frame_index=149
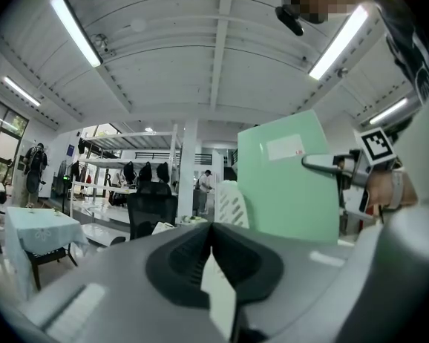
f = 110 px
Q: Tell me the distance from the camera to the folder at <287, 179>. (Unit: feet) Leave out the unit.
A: 0.8
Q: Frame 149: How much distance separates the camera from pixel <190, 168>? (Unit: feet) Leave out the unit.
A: 6.2
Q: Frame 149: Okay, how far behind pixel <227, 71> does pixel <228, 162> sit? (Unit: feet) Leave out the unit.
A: 21.1
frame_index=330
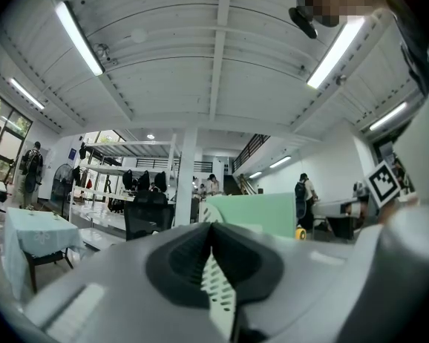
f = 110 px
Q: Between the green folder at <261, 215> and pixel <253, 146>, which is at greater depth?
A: pixel <253, 146>
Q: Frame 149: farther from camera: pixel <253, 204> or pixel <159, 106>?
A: pixel <159, 106>
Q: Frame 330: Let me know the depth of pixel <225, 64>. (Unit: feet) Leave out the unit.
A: 4.0
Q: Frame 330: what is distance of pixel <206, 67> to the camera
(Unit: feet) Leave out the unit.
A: 4.2
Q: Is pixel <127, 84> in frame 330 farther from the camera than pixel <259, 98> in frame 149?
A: no
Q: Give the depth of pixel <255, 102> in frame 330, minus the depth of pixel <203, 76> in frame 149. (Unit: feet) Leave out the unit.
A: 1.3
